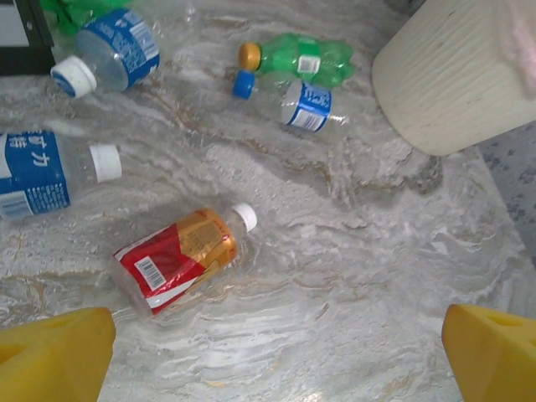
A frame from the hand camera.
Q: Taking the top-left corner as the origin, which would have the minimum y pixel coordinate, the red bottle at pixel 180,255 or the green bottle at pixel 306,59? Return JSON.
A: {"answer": "the green bottle"}
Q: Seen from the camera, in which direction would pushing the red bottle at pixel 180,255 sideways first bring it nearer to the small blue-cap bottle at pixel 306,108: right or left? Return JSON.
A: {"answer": "right"}
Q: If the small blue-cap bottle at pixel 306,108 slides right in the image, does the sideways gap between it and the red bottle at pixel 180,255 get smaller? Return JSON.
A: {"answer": "no"}
